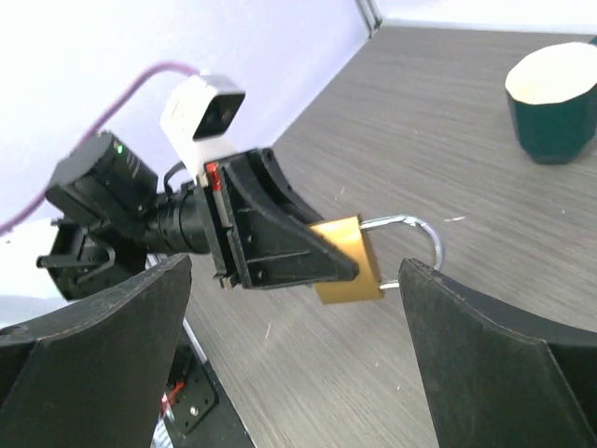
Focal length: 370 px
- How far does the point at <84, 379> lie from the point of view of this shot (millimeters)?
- 77 millimeters.
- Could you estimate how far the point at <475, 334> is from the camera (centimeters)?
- 8.6 centimeters.
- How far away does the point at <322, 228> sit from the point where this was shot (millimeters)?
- 268 millimeters.
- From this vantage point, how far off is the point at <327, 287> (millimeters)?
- 274 millimeters.
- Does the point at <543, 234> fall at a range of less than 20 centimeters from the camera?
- No.
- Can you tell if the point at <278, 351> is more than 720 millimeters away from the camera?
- No.
